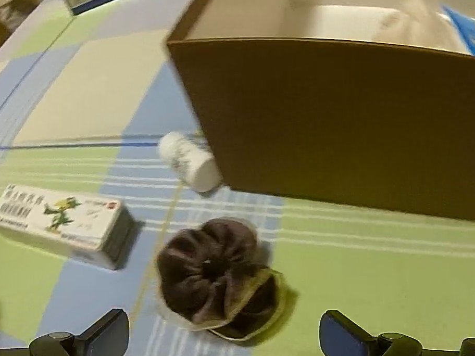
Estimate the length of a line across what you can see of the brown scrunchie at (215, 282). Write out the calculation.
Actual size: about 6.4 cm
Edge pixels: (188, 229), (249, 337)
Size in the image = sqrt((249 - 188)^2 + (337 - 229)^2) = 124 px
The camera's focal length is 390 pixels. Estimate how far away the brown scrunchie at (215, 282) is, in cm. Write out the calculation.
Depth = focal length * actual size / size in the image = 390 * 6.4 / 124 = 20.1 cm
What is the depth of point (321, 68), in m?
0.150
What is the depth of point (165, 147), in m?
0.270
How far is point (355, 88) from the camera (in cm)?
15.3
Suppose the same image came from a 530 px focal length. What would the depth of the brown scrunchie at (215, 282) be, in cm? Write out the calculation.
Depth = focal length * actual size / size in the image = 530 * 6.4 / 124 = 27.4 cm
